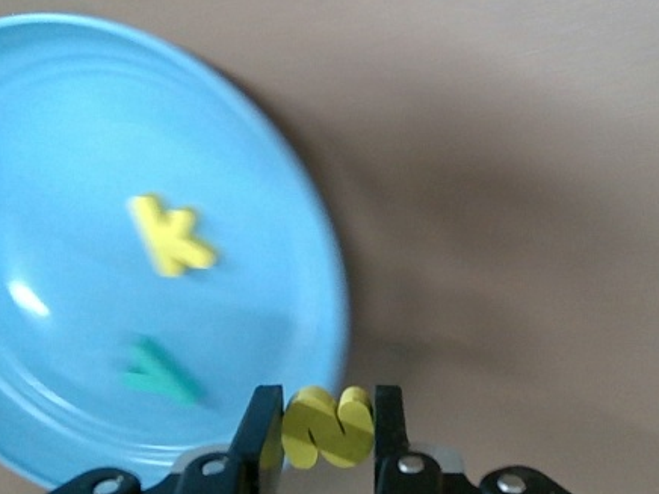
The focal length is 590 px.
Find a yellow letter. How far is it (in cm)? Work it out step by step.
Pixel: (313, 429)
Edge pixels: (327, 393), (327, 461)
Span in pixels = 461 - 393 = 68 px
True span ≈ 1.8 cm
Depth = focal length · true span / span in pixels = 590 · 1.8 / 68 = 15.6 cm
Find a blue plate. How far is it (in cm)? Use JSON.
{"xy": [34, 316], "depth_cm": 24.9}
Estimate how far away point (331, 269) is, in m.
0.194
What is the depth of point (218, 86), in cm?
18.2
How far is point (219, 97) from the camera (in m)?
0.196
